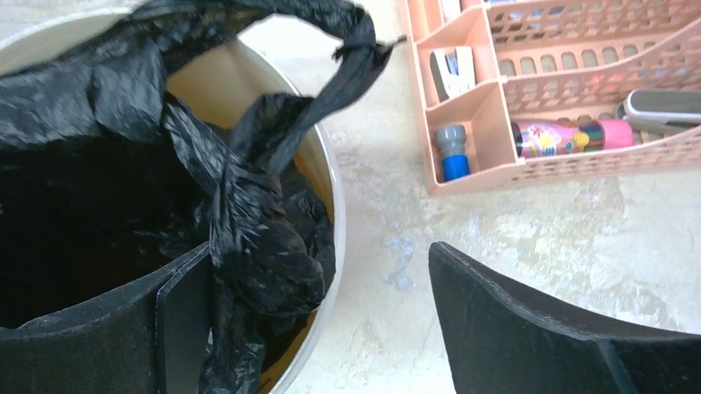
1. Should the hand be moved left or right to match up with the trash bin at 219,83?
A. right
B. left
B.
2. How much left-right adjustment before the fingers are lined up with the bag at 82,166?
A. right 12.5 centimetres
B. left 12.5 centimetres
B.
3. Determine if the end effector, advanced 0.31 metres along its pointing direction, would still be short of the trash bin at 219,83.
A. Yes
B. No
B.
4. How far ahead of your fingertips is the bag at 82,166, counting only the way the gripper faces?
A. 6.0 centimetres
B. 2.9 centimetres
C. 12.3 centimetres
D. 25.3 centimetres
A.
